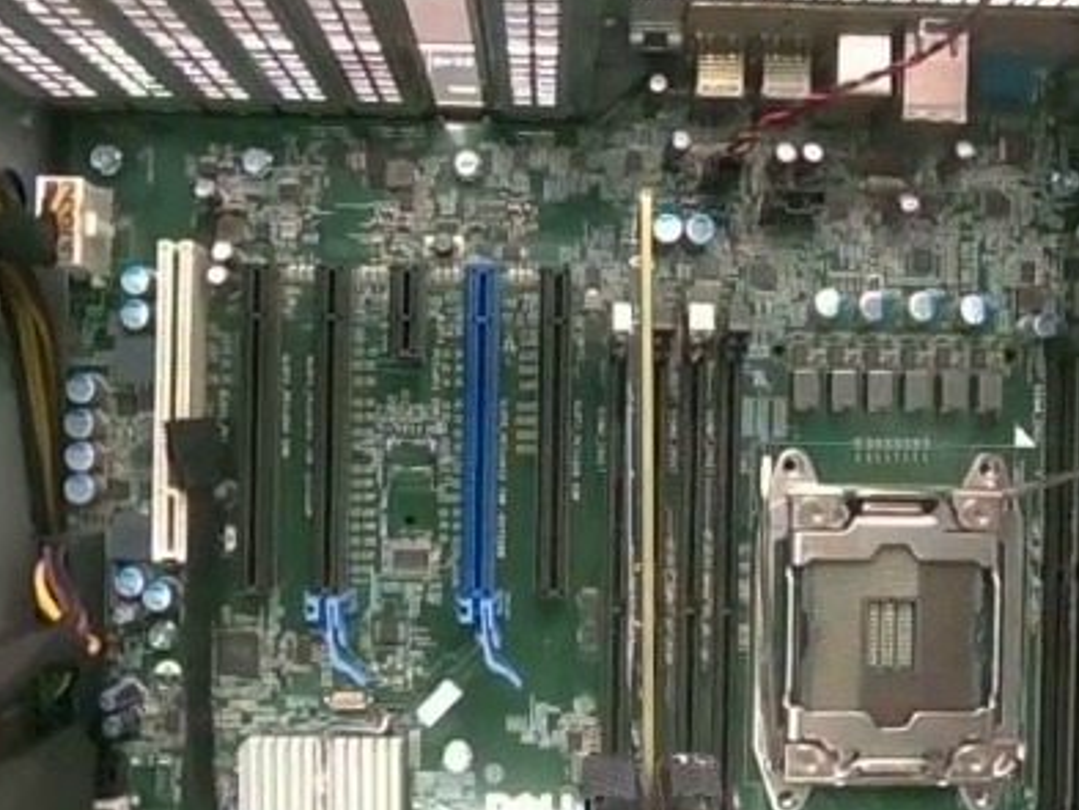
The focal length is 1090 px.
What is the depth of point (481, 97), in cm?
28.6
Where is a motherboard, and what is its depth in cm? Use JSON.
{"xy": [588, 462], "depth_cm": 30.4}
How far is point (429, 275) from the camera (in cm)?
30.3
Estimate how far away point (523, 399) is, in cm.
30.4
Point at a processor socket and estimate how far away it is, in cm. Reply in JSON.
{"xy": [888, 586], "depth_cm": 30.4}
